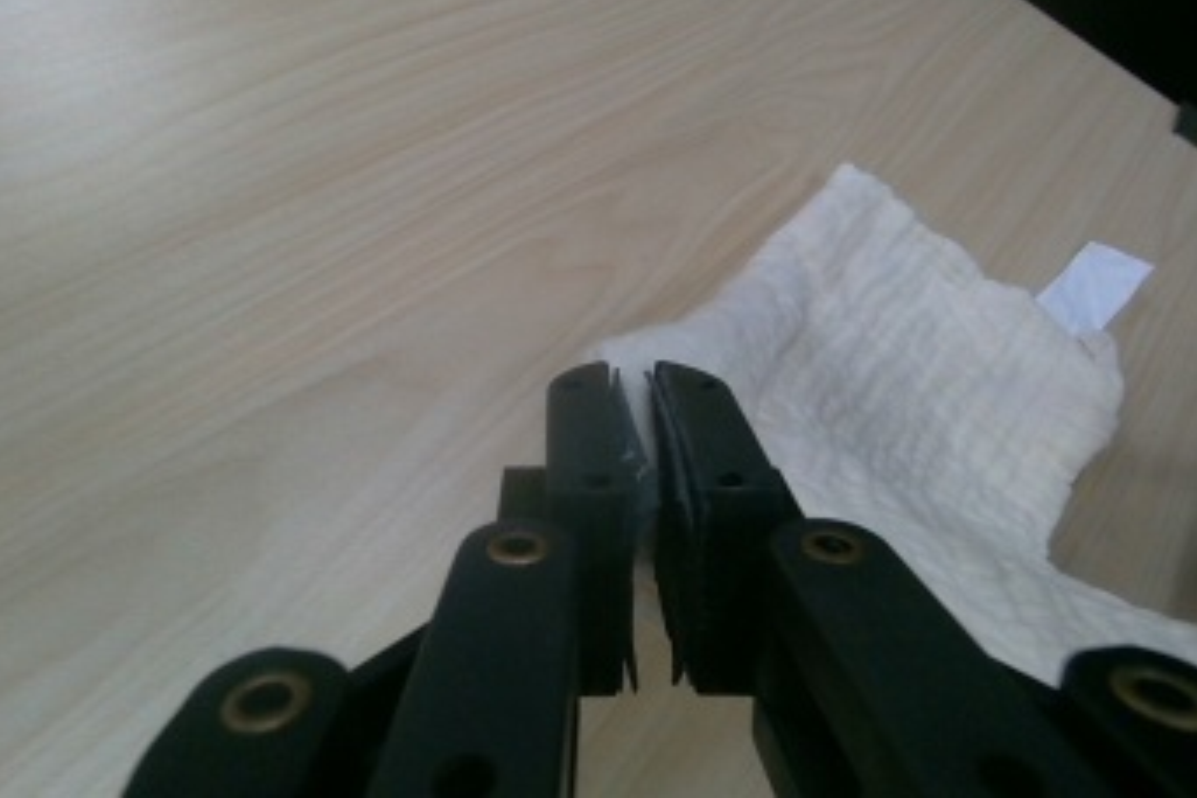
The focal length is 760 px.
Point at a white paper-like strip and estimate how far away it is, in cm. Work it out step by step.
Location: (1097, 281)
Edges: (1071, 262), (1120, 307)
Apparent span = sqrt((1120 - 1071)^2 + (307 - 262)^2) = 67 px
Actual span ≈ 2.9 cm
Depth = focal length * actual span / apparent span = 760 * 2.9 / 67 = 32.9 cm
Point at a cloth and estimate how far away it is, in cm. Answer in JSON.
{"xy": [929, 404], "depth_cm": 26.5}
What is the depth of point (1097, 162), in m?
0.41
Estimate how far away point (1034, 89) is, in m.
0.43
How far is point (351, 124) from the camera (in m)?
0.27
